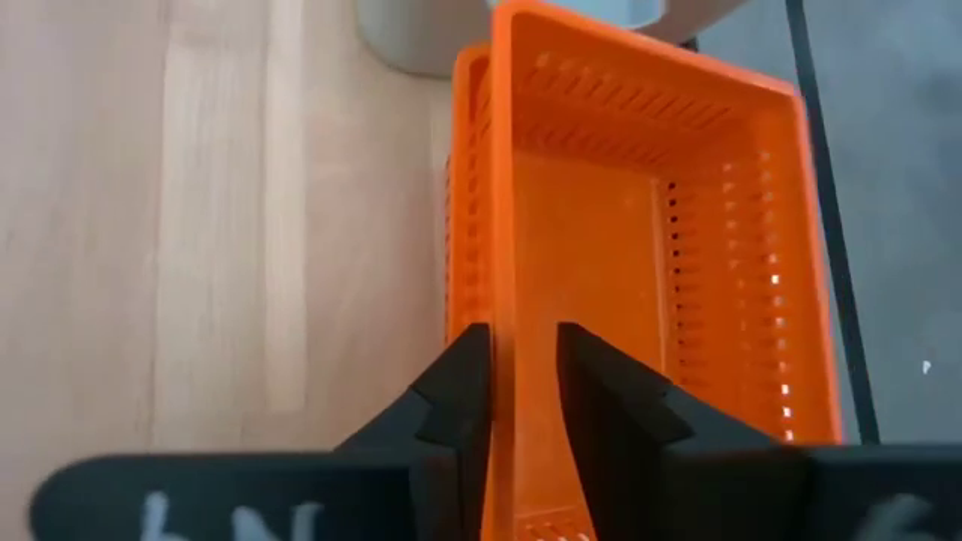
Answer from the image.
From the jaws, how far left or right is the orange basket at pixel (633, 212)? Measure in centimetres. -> right 5.1
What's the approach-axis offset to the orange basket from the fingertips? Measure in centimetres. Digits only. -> 9.5
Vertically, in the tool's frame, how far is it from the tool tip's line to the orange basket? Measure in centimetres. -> up 0.9
